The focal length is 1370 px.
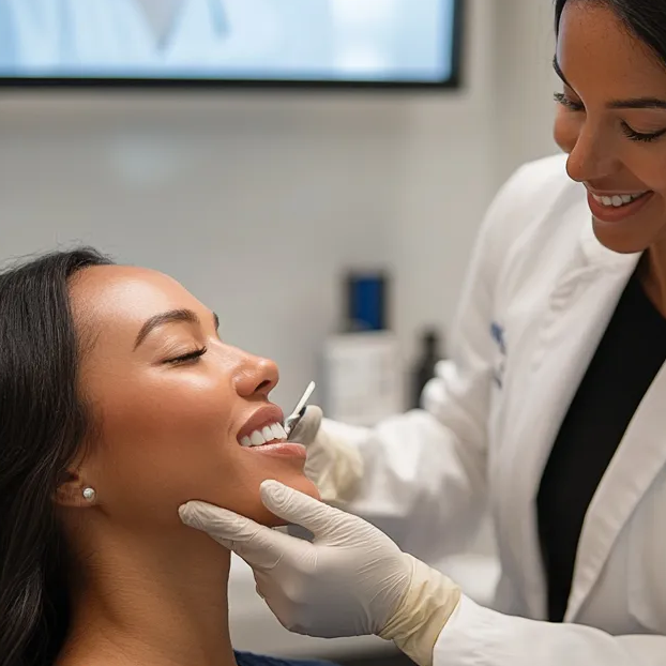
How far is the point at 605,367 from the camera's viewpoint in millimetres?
1432

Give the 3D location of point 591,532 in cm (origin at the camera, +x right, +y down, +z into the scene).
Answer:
(26, 20, 134)

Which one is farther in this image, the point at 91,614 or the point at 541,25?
the point at 541,25

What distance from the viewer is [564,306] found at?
4.82 ft

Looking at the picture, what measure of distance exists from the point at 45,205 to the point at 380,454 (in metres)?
0.89

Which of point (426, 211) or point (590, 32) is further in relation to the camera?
point (426, 211)

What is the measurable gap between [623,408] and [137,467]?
50 cm

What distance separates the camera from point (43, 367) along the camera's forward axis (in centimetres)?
124

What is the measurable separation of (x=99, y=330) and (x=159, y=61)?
3.25 ft

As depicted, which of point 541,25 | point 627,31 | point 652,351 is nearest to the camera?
point 627,31

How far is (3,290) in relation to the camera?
50.9 inches

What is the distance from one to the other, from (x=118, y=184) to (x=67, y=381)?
3.54 ft

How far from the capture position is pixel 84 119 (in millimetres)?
2239

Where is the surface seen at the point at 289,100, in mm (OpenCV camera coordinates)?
(-73, -394, 2333)

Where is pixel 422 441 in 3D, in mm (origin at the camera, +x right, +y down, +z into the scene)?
(107, 130, 1638)

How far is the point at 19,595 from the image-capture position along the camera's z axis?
1217 millimetres

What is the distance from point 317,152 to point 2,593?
51.3 inches

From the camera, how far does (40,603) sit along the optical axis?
1.23 meters

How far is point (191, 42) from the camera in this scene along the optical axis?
7.12 ft

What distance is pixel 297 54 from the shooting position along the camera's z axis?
2238 mm

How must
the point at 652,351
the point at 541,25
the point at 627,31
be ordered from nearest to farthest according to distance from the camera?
the point at 627,31, the point at 652,351, the point at 541,25

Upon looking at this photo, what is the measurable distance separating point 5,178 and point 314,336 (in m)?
0.58

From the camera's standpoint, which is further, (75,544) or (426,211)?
(426,211)
